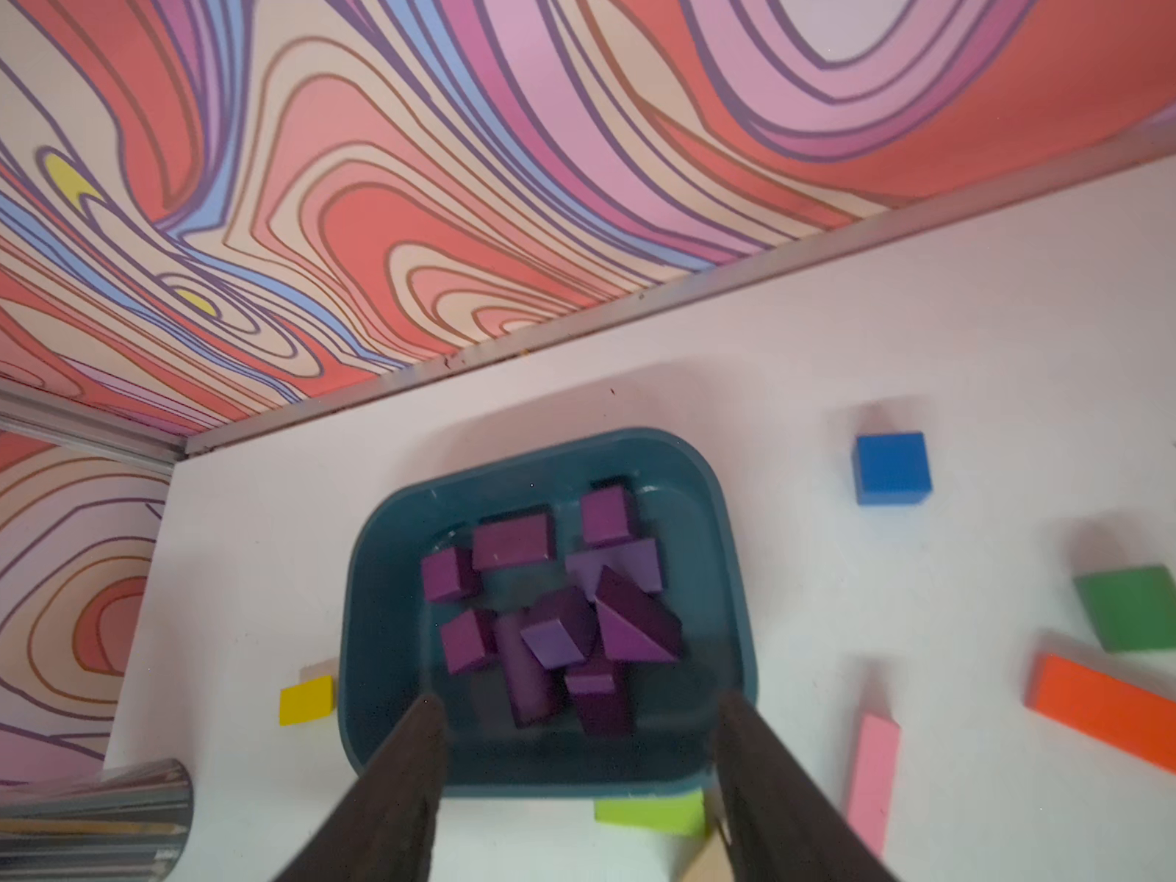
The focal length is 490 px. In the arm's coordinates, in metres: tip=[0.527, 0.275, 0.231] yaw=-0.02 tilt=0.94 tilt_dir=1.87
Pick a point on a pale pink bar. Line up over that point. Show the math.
Pale pink bar: pixel (877, 745)
Going straight down, the gripper lands at: (731, 689)
Offset right in the image ≈ 0.065 m
Offset up in the image ≈ -0.020 m
Image right, in the arm's axes = (cos(yaw), sin(yaw)) = (cos(-0.02), sin(-0.02)) = (1.000, -0.020)
Image up, in the arm's axes = (-sin(yaw), cos(yaw)) = (0.020, 1.000)
Move = offset right * image right + offset up * image up = 0.065 * (1.000, -0.020) + (-0.020) * (0.020, 1.000) = (0.065, -0.021) m
Target = tip + move = (0.527, 0.275) + (0.065, -0.021) = (0.592, 0.254) m
Length of the move = sqrt(0.065^2 + (-0.021)^2) = 0.068 m
Lined up before moving (within 0.02 m)? 0.068 >= 0.02, so no
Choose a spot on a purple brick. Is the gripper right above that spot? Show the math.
Purple brick: pixel (558, 626)
Going straight down, the gripper lands at: (731, 689)
Offset right in the image ≈ -0.087 m
Offset up in the image ≈ 0.029 m
Image right, in the arm's axes = (cos(yaw), sin(yaw)) = (cos(-0.02), sin(-0.02)) = (1.000, -0.020)
Image up, in the arm's axes = (-sin(yaw), cos(yaw)) = (0.020, 1.000)
Move = offset right * image right + offset up * image up = -0.087 * (1.000, -0.020) + 0.029 * (0.020, 1.000) = (-0.086, 0.031) m
Target = tip + move = (0.527, 0.275) + (-0.086, 0.031) = (0.441, 0.306) m
Length of the move = sqrt((-0.086)^2 + 0.031^2) = 0.091 m
Lined up (within 0.02 m)? 0.091 >= 0.02, so no
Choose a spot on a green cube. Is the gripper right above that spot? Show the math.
Green cube: pixel (1132, 601)
Going straight down, the gripper lands at: (731, 689)
Offset right in the image ≈ 0.168 m
Offset up in the image ≈ 0.034 m
Image right, in the arm's axes = (cos(yaw), sin(yaw)) = (cos(-0.02), sin(-0.02)) = (1.000, -0.020)
Image up, in the arm's axes = (-sin(yaw), cos(yaw)) = (0.020, 1.000)
Move = offset right * image right + offset up * image up = 0.168 * (1.000, -0.020) + 0.034 * (0.020, 1.000) = (0.169, 0.031) m
Target = tip + move = (0.527, 0.275) + (0.169, 0.031) = (0.696, 0.306) m
Length of the move = sqrt(0.169^2 + 0.031^2) = 0.172 m
Lined up (within 0.02 m)? 0.172 >= 0.02, so no
